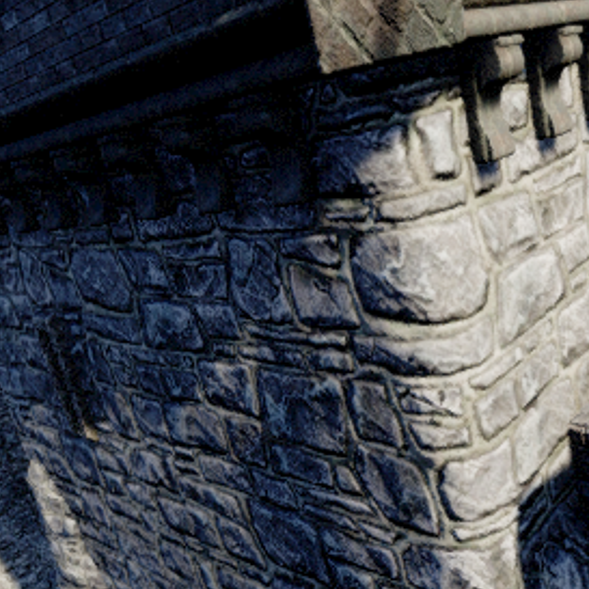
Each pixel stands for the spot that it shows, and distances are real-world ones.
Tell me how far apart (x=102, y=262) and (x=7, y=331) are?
3860 millimetres

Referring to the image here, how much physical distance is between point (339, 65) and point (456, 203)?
1.42 m

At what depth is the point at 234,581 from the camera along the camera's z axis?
8.55 m

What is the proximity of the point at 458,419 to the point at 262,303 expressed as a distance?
205 centimetres

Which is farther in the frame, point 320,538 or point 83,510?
point 83,510

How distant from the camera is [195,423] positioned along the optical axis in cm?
788

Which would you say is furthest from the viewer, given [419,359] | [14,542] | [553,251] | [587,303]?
[14,542]

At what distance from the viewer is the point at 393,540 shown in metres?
6.04

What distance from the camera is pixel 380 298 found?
5.16 meters

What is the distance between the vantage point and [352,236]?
16.9 feet

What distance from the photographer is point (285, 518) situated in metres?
7.20

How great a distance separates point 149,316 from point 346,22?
4.59 metres

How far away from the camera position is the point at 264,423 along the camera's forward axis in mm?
6874

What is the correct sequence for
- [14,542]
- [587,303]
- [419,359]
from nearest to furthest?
[419,359] → [587,303] → [14,542]

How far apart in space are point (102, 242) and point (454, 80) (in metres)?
4.59

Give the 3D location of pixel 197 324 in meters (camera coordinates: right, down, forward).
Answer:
(-0.96, 0.31, 7.13)

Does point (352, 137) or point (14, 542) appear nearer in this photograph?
point (352, 137)

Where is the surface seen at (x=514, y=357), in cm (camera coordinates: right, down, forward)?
(182, 52, 554)

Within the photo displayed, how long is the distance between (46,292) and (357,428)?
543 cm

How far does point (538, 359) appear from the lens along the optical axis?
5.81 m

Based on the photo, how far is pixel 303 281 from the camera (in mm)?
5728

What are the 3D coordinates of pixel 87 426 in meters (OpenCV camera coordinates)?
(-2.86, 1.85, 9.94)

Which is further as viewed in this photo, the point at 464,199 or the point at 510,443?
the point at 510,443
